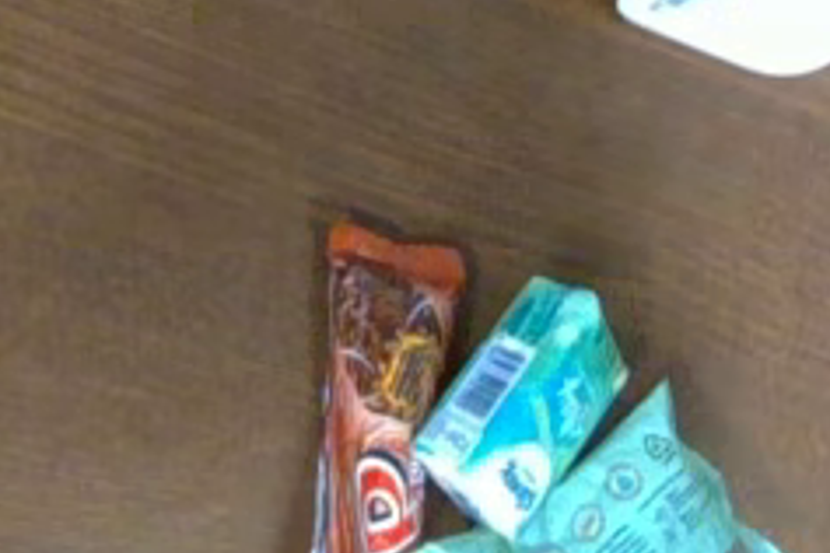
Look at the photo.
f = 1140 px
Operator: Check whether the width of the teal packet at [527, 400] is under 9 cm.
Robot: Yes
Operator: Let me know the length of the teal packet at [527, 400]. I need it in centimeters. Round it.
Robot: Approx. 8 cm
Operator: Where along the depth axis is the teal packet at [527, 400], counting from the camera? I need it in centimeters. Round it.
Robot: Approx. 38 cm
